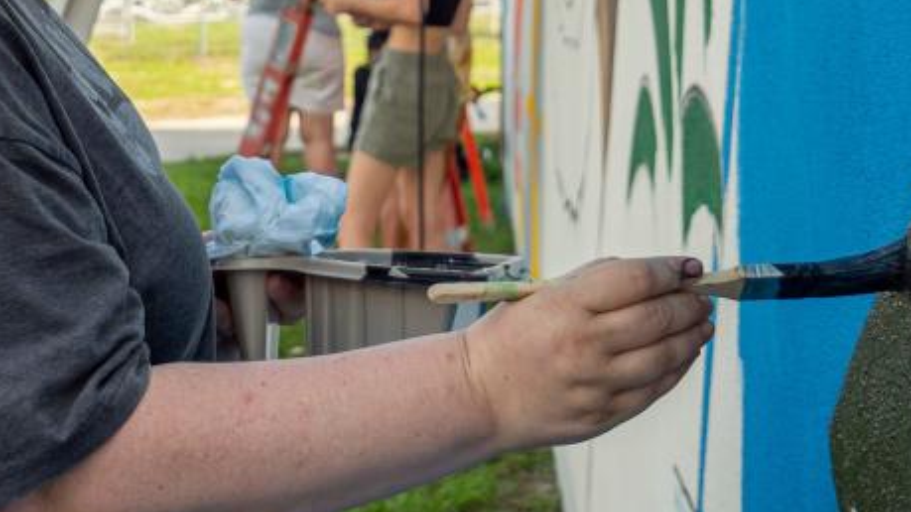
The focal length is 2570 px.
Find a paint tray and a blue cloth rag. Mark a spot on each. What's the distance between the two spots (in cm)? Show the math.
Paint tray: pixel (358, 294), depth ≈ 164.0 cm
Blue cloth rag: pixel (272, 211), depth ≈ 173.1 cm
Offset across the image ≈ 7.5 cm
Depth offset = 173.1 - 164.0 = 9.1 cm
Straight-line distance = √(offset across the image² + depth offset²) = √(7.5² + 9.1²) = 11.8 cm
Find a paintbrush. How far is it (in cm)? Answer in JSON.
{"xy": [751, 278], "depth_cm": 132.7}
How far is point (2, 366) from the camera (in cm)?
128.0
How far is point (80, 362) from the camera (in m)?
1.294
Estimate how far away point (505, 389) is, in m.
1.335
